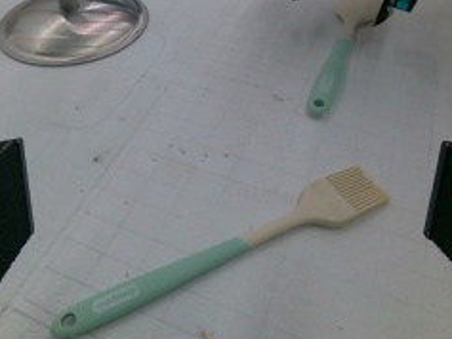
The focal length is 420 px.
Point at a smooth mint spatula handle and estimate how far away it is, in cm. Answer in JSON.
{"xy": [132, 294], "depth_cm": 21.3}
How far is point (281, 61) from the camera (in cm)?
35.9
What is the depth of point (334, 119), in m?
0.308
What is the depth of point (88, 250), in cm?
23.6
